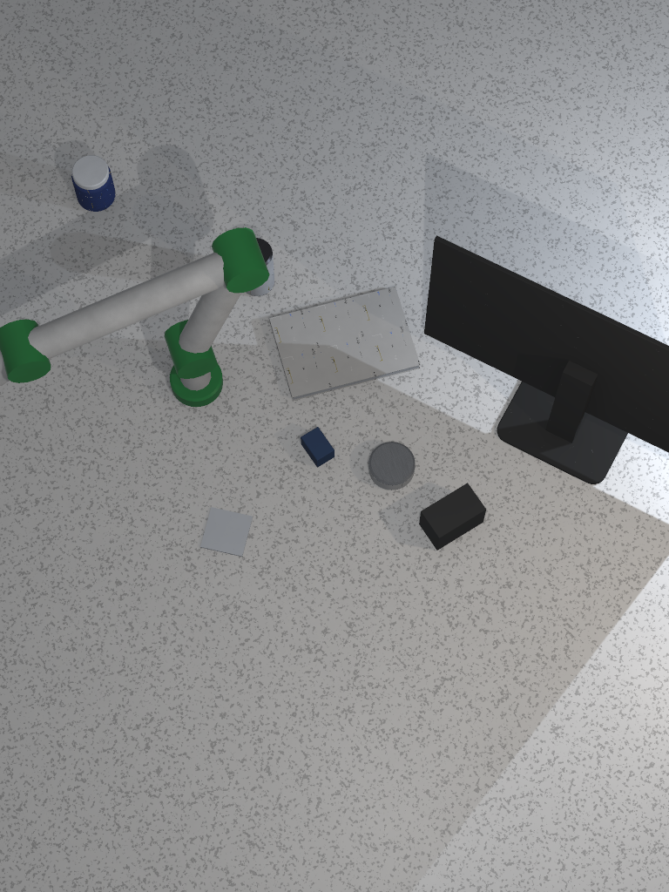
- Which is nearest the camera out of the spot at <533, 58> and the spot at <87, 776>? Answer in a sentence.
- The nearer to the camera, of the spot at <533, 58> and the spot at <87, 776>, is the spot at <87, 776>.
- Quick one: depth of the monitor located at <551, 362>, in metres? Answer in a sentence.
- The z-distance from the camera to the monitor located at <551, 362> is 3.08 meters.
- I need to know if the jar located at <93, 183> is closer than 8 meters to the camera. True or false?
- true
- What's the spatial distance between the block located at <452, 516> and the jar located at <93, 183>, in metres? Answer in a sentence.
- A string stretched from the block located at <452, 516> to the jar located at <93, 183> would measure 0.94 meters.
- What depth does the camera see the spot at <509, 416> at, in metres? Answer in a sentence.
- The estimated depth of the spot at <509, 416> from the camera is 3.29 meters.
- how far away is the can located at <391, 465> from the camera in this shot
[metres] Answer in a sentence.
- The can located at <391, 465> has a depth from the camera of 3.23 meters.
- Along the viewing direction, how far away is the spot at <553, 307>, in metres? Answer in a sentence.
- The z-distance from the camera to the spot at <553, 307> is 2.90 meters.
